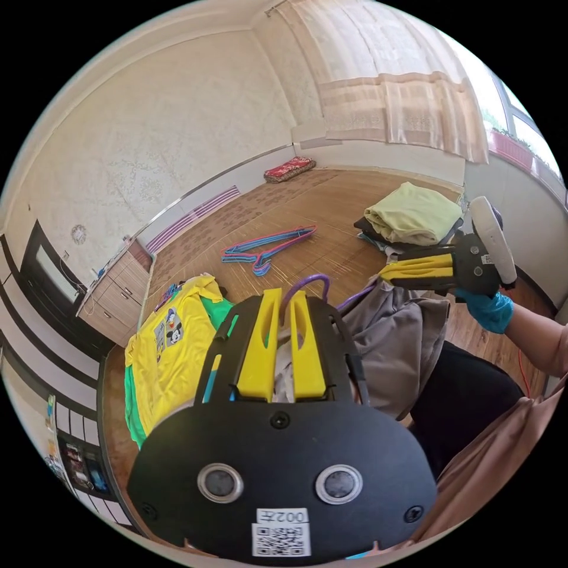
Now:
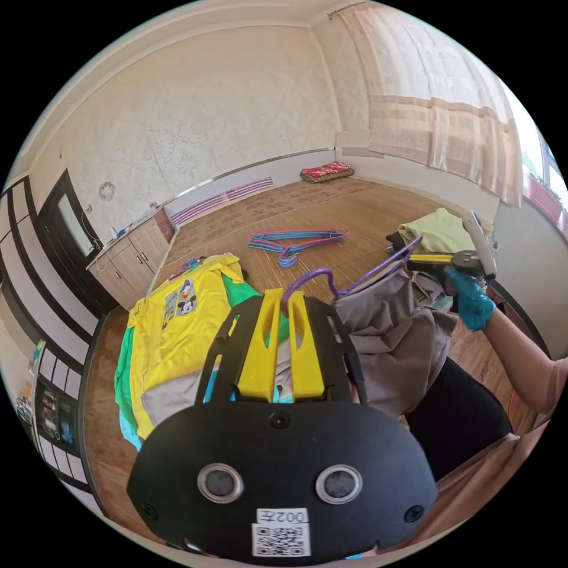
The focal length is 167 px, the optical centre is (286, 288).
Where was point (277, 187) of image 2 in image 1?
[243, 194]
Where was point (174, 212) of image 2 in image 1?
[147, 240]
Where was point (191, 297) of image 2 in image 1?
[177, 325]
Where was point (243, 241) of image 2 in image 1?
[217, 258]
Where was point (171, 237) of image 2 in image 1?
[150, 266]
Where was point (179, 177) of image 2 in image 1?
[145, 205]
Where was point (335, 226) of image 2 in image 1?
[304, 223]
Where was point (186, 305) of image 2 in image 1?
[174, 334]
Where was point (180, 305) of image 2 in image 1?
[169, 334]
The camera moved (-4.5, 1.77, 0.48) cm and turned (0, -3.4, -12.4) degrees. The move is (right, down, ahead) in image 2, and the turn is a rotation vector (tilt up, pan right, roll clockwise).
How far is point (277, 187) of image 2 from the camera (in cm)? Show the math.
In image 1: (243, 194)
Lens distortion: too large to triangulate
Estimated depth ≈ 180.2 cm
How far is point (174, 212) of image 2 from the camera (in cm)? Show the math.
In image 1: (147, 240)
Lens distortion: too large to triangulate
Estimated depth ≈ 156.9 cm
